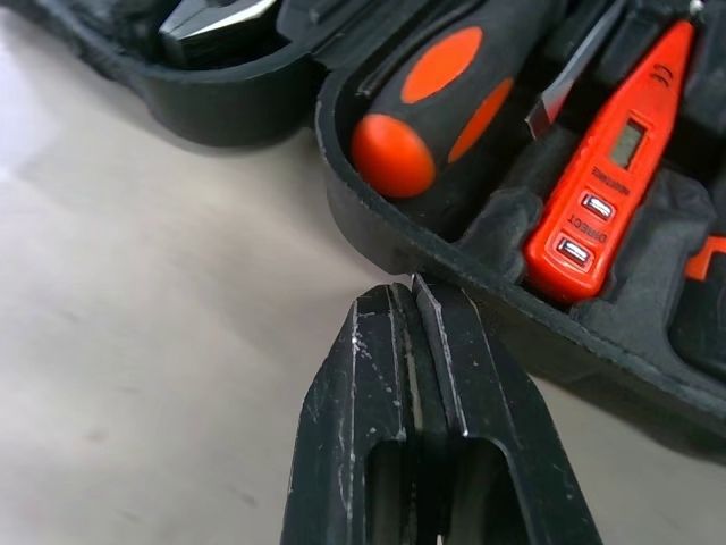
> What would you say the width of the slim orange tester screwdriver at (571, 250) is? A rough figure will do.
approx. 2 centimetres
